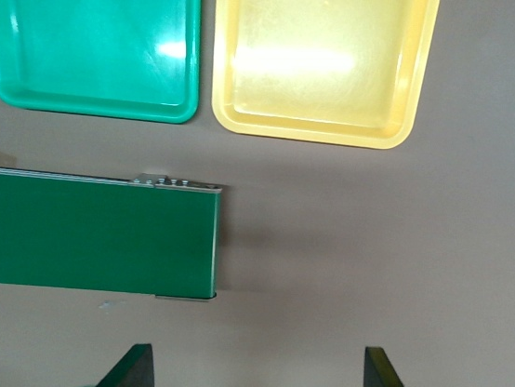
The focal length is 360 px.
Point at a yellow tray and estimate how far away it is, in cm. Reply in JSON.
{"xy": [321, 75], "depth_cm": 47.5}
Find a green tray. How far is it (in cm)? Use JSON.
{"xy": [88, 56], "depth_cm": 45.6}
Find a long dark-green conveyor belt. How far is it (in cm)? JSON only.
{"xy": [99, 233], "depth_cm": 46.0}
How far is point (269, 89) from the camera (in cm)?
47.8
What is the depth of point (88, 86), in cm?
46.7
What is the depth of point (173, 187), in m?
0.45
